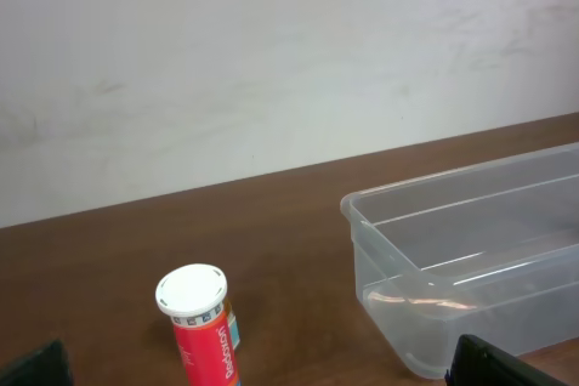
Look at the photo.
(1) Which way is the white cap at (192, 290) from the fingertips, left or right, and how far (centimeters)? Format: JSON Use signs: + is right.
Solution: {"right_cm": -3}
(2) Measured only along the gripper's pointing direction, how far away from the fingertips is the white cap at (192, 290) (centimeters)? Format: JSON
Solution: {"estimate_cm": 8}
